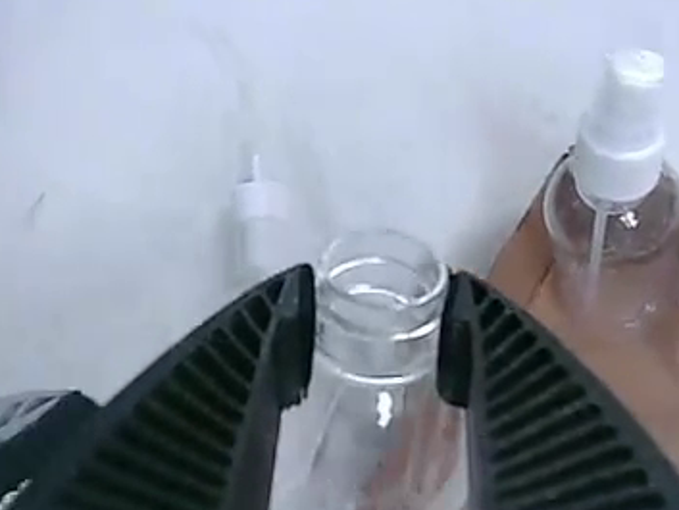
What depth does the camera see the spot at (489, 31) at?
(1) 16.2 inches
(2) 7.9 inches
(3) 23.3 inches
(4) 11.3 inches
(1)
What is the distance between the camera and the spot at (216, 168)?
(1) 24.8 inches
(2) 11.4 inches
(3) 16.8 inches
(3)
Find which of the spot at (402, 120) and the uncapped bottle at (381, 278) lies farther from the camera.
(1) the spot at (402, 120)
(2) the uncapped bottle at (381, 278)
(1)
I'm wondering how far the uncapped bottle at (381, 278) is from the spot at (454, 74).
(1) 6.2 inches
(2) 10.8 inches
(2)
